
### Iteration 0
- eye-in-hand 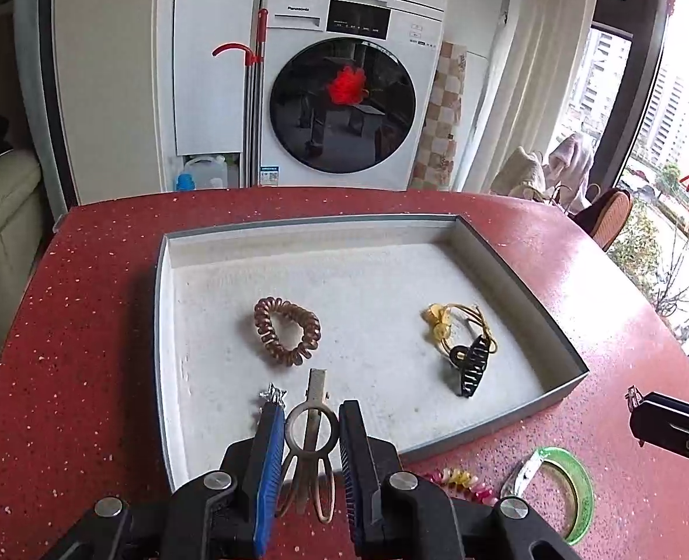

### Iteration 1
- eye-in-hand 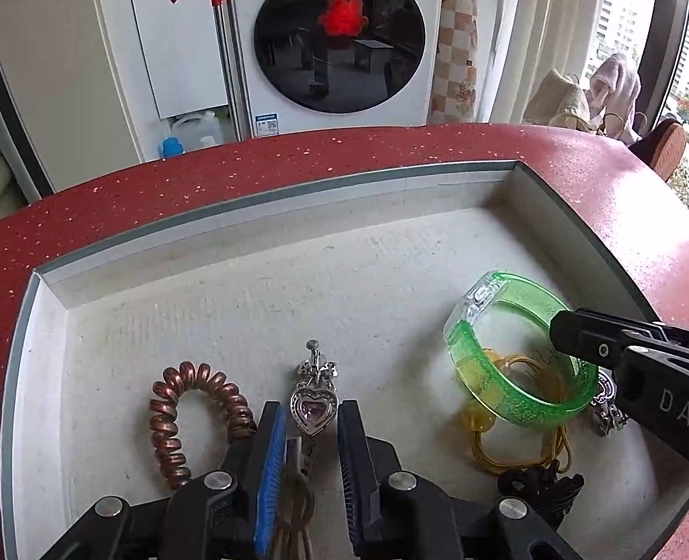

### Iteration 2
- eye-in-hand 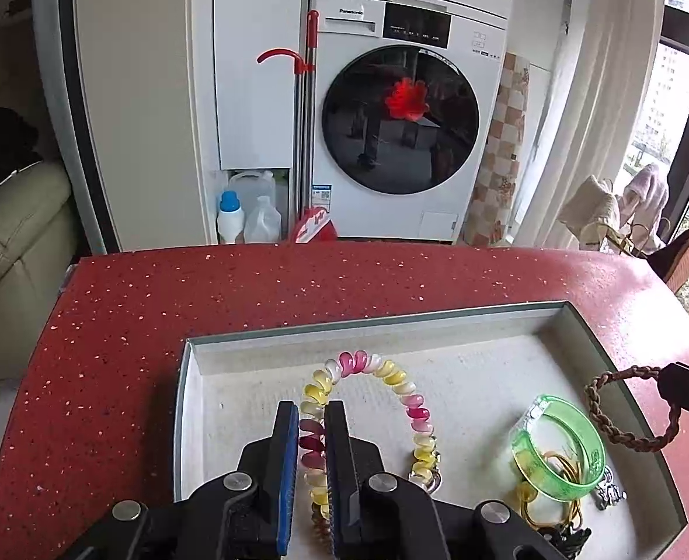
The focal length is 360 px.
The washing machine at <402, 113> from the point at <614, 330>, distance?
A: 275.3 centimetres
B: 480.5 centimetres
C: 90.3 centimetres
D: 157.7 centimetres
C: 90.3 centimetres
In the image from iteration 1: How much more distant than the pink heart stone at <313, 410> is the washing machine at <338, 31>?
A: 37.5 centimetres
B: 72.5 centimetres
B: 72.5 centimetres
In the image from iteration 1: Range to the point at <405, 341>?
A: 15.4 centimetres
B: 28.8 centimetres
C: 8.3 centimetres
A: 15.4 centimetres
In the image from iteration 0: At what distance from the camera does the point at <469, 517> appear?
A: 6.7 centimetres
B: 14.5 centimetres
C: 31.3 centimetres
A: 6.7 centimetres
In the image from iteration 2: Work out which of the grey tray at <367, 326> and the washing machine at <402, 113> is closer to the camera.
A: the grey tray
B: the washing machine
A: the grey tray
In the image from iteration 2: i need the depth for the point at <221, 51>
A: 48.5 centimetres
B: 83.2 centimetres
B: 83.2 centimetres
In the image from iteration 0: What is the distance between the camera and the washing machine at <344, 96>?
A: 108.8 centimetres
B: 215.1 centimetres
A: 108.8 centimetres
